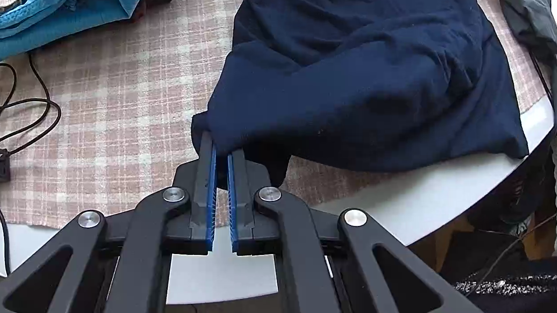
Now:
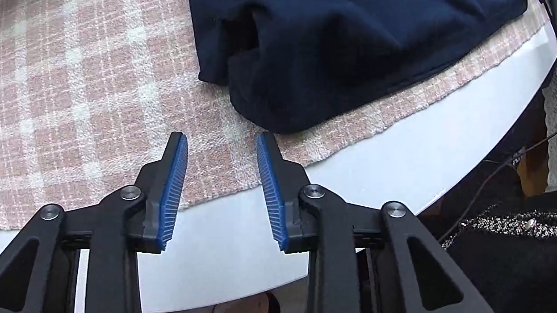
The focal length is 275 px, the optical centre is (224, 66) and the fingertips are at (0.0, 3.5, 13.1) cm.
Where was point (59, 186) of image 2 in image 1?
[119, 204]
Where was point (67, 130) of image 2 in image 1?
[132, 169]
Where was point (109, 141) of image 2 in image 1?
[162, 180]
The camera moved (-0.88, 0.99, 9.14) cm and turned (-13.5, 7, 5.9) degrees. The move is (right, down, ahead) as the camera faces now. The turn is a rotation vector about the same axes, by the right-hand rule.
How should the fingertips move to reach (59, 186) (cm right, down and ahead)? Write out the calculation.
Same point in image 1: (119, 204)
Lens distortion: too large to triangulate
Estimated depth ≈ 14.0 cm
Right of the camera ≈ -10.5 cm
Down from the camera ≈ 7.7 cm
Offset = (right, down, depth) − fingertips = (-10.5, 7.7, 14.0) − (0.0, 3.5, 13.1) = (-10.5, 4.2, 0.9) cm
Would closing now pinch that exact spot? no
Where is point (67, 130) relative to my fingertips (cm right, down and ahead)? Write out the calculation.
Same point in image 1: (132, 169)
Lens distortion: too large to triangulate
Estimated depth ≈ 14.9 cm
Right of the camera ≈ -9.9 cm
Down from the camera ≈ 4.0 cm
Offset = (right, down, depth) − fingertips = (-9.9, 4.0, 14.9) − (0.0, 3.5, 13.1) = (-9.9, 0.5, 1.8) cm
Would closing now pinch that exact spot? no
